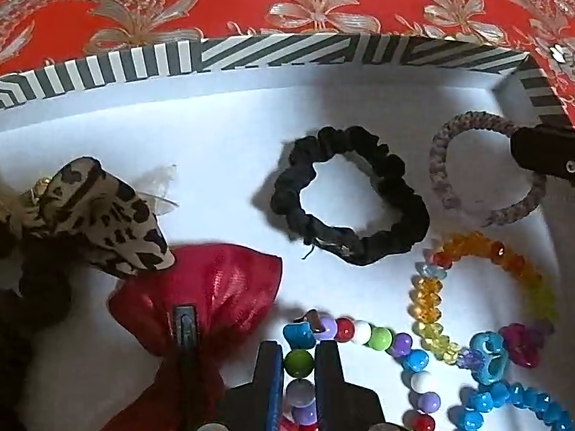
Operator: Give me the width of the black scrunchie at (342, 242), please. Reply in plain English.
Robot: I'd say 6.7 cm.
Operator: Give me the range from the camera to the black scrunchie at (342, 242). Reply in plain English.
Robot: Depth: 16.4 cm.
